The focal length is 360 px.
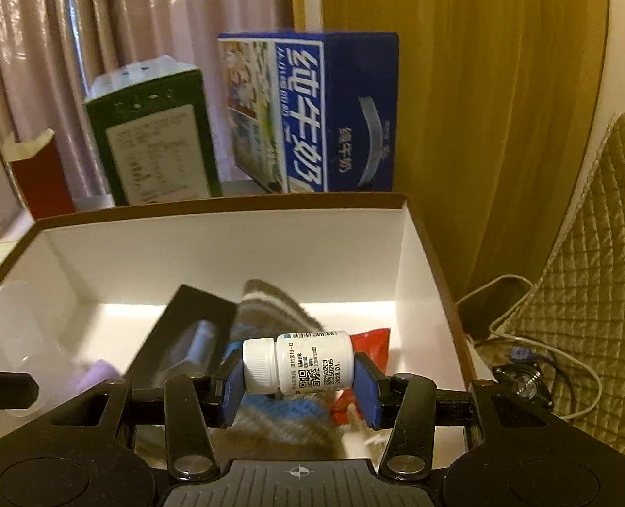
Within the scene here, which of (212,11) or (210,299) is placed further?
(212,11)

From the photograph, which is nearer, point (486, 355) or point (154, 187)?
point (154, 187)

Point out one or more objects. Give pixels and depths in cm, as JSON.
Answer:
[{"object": "small white pill bottle", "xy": [300, 363], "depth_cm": 13.0}, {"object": "box", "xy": [213, 238], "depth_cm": 29.0}]

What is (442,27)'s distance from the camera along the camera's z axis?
1.351 feet

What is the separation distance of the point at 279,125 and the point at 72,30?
1206 millimetres

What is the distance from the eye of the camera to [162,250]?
297mm

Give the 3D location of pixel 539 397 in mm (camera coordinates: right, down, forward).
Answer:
(416, 253, 531)

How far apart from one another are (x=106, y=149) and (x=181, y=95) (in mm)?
95

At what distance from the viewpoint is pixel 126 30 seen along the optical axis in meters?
0.998

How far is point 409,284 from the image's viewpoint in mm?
274

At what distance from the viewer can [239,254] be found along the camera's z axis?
0.299 meters

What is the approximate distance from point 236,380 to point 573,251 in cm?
62.8

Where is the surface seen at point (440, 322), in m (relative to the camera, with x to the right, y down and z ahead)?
(0.072, 0.038, 0.194)

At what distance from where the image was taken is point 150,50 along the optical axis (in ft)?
3.526

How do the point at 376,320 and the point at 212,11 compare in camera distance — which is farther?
the point at 212,11

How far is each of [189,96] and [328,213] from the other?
0.199 meters

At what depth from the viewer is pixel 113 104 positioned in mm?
299

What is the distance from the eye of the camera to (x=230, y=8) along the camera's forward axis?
1.040 metres
